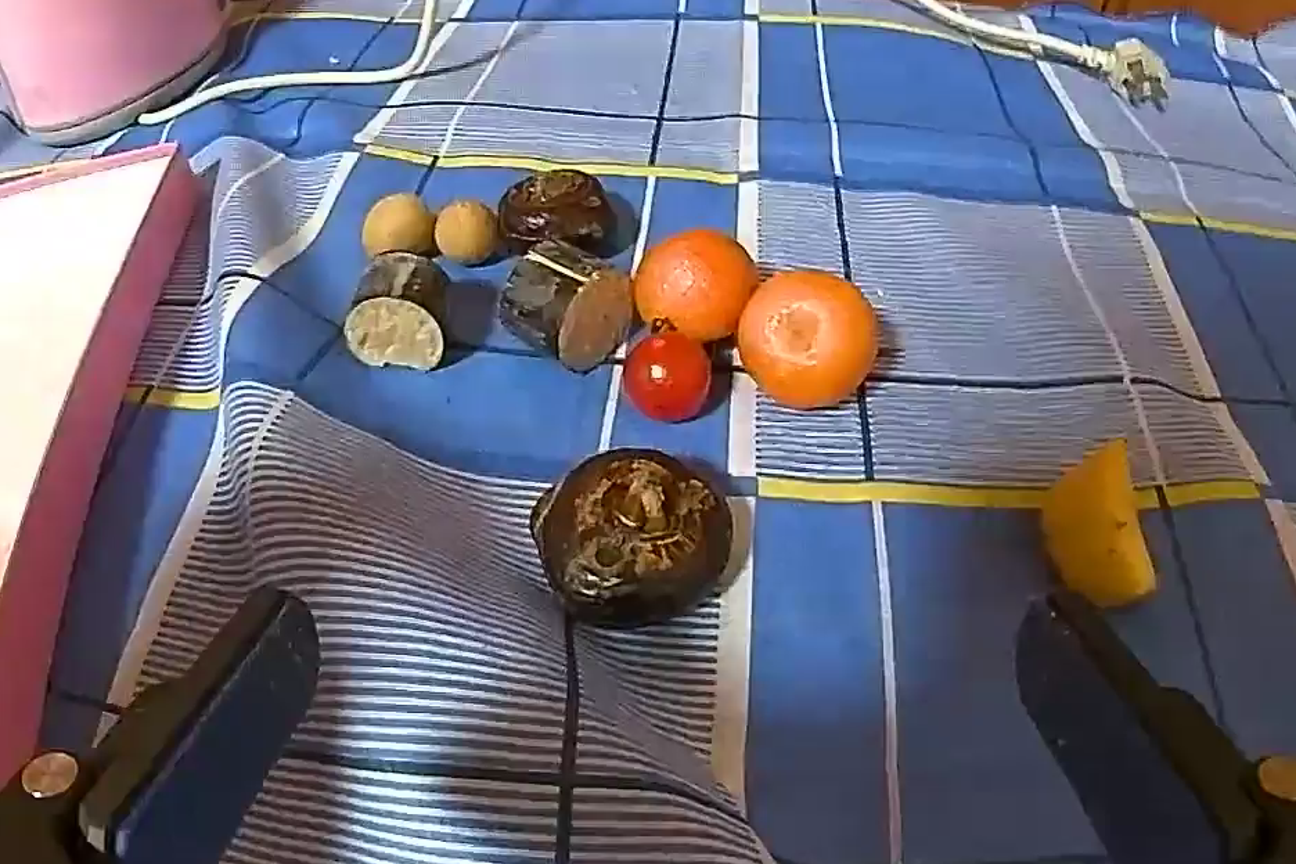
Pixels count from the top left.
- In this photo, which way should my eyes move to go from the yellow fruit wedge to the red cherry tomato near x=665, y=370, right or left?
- left
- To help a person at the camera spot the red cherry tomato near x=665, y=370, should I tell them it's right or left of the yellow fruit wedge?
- left
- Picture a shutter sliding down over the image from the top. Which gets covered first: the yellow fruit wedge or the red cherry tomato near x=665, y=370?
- the red cherry tomato
